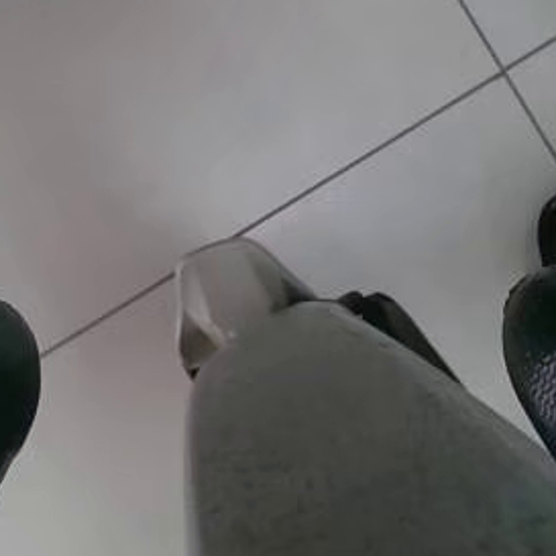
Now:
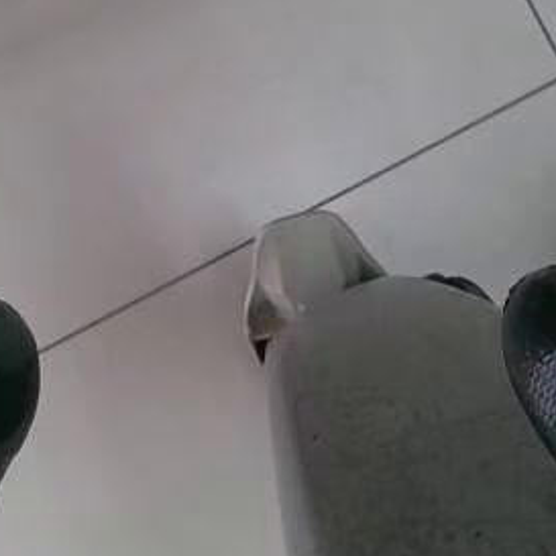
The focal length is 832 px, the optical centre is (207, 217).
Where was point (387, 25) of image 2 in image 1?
[320, 34]
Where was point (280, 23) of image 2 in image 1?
[211, 39]
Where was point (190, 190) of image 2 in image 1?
[132, 213]
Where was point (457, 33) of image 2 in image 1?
[389, 38]
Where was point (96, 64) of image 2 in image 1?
[29, 91]
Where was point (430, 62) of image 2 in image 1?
[365, 69]
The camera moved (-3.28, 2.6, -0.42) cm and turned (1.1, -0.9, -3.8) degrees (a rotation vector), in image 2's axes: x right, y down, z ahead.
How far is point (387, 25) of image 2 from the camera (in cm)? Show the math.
In image 1: (320, 34)
Lens distortion: small
With the camera's turn undone = (320, 34) rotated by (-1.1, 0.9, 3.8) degrees = (344, 59)
Disparity in x = 344 − 387 = -43 px
Pixels from centre = 344 − 207 = 137 px
Depth = (focal length × move right − pixels from centre × move ahead) ÷ disparity = (832 × (-3.28) − 137 × (-0.42)) ÷ (-43) = (-2728.96 − (-57.54)) ÷ (-43) = -2671.42 ÷ (-43) = 62.1 cm
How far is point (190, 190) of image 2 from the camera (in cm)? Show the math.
In image 1: (132, 213)
Lens distortion: small
With the camera's turn undone = (132, 213) rotated by (-1.1, 0.9, 3.8) degrees = (145, 224)
Disparity in x = 145 − 190 = -45 px
Pixels from centre = 145 − 207 = -62 px
Depth = (focal length × move right − pixels from centre × move ahead) ÷ disparity = (832 × (-3.28) − (-62) × (-0.42)) ÷ (-45) = (-2728.96 − 26.04) ÷ (-45) = -2755 ÷ (-45) = 61.2 cm
